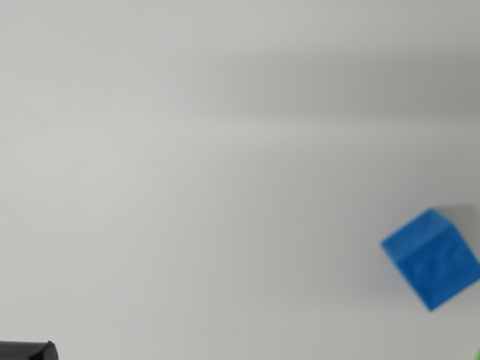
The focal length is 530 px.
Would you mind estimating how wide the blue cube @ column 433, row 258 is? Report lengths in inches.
about 2.2 in
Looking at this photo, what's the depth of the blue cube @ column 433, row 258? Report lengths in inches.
about 16.5 in
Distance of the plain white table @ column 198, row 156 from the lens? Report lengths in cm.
about 44.5 cm
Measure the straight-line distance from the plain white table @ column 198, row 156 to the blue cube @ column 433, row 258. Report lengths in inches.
about 8.3 in
